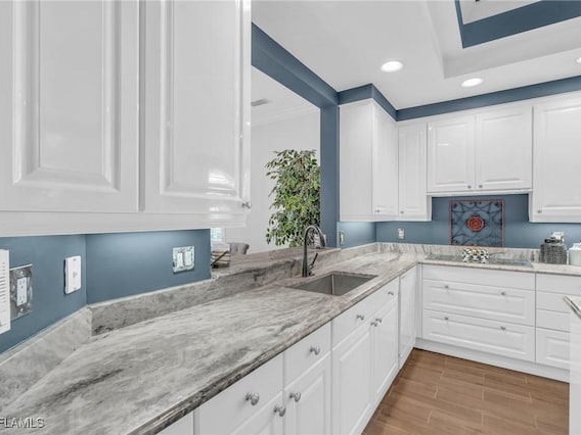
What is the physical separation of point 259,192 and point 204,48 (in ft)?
12.8

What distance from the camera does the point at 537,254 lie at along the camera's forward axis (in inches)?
106

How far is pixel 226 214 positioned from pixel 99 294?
22.0 inches

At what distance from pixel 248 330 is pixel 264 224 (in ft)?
12.3

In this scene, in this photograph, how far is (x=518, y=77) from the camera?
2.43 metres

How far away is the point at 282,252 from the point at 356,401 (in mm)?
1195

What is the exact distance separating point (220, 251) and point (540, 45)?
278cm

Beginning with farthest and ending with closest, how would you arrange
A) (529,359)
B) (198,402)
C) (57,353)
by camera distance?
(529,359)
(57,353)
(198,402)

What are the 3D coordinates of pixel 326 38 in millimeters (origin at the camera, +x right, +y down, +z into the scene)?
(248, -1213, 1945)

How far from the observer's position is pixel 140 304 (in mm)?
1181

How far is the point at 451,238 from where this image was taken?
3187mm

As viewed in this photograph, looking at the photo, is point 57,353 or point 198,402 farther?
point 57,353

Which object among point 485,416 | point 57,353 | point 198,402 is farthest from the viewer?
point 485,416

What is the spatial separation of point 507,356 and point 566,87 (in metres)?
2.39

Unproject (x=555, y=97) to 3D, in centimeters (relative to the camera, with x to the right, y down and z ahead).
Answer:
(233, -105, 245)

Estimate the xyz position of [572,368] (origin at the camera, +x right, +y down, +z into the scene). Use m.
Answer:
(1.36, 0.73, 1.34)

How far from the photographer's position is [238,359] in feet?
2.79

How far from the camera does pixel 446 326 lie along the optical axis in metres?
2.68

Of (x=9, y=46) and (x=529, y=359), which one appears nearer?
(x=9, y=46)

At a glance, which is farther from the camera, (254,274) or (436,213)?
(436,213)

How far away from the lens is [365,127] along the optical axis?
2683 mm

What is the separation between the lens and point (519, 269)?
2.34 metres

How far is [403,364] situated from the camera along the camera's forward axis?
2.48 meters
